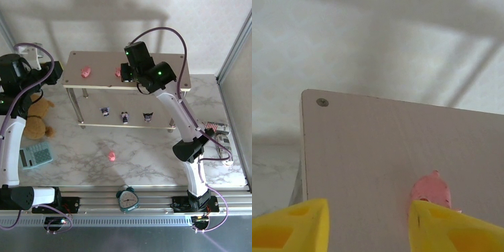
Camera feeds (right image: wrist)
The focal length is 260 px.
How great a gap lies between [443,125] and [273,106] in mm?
370

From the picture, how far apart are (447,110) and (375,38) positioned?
21.9cm

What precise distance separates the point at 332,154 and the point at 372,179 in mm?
39

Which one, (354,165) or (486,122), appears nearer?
(354,165)

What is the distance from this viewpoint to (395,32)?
0.475 meters

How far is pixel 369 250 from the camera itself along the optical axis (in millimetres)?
172

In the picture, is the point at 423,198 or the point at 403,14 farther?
the point at 403,14

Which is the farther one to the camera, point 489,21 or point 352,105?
point 489,21

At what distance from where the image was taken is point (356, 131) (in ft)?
0.807

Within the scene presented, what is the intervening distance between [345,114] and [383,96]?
34.2 centimetres

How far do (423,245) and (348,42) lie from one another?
0.437 metres

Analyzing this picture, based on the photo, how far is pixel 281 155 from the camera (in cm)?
60.3

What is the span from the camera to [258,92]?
1.631 ft

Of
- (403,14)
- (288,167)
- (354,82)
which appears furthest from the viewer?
(288,167)

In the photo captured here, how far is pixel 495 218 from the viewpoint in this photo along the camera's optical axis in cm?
23.1

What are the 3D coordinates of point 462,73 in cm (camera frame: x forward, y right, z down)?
(60.1, 19.1, -11.9)

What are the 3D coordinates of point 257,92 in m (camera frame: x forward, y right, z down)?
(0.495, -0.231, -0.065)

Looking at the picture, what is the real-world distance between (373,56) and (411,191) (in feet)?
1.120

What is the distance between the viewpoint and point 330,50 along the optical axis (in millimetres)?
467

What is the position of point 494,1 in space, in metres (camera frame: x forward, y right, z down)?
(0.482, 0.209, -0.224)

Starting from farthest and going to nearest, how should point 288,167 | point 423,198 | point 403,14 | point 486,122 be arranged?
point 288,167, point 403,14, point 486,122, point 423,198

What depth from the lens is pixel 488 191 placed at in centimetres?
25.2

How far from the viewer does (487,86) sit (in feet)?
2.170
